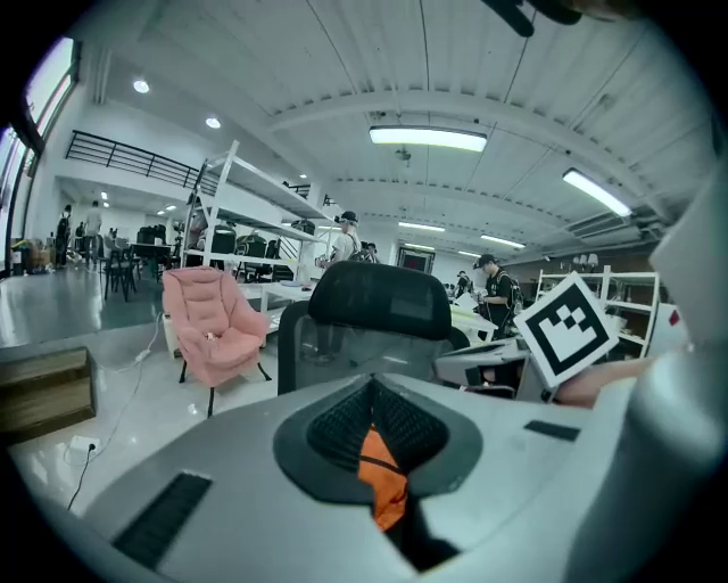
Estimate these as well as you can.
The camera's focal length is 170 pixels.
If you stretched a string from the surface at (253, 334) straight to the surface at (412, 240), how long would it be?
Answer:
It's about 4.41 m.
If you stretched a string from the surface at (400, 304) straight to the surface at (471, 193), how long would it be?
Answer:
It's about 3.40 m.
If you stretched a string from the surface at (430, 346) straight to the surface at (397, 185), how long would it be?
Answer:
It's about 3.39 m.
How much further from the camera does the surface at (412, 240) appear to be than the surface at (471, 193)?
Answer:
Roughly 1.99 m farther from the camera.
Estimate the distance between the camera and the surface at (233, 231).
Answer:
Close to 1.36 m.
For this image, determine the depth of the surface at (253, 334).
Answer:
1.17 m or so.
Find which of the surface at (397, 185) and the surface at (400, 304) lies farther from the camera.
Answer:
Probably the surface at (397, 185).
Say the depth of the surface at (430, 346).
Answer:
About 0.43 m.
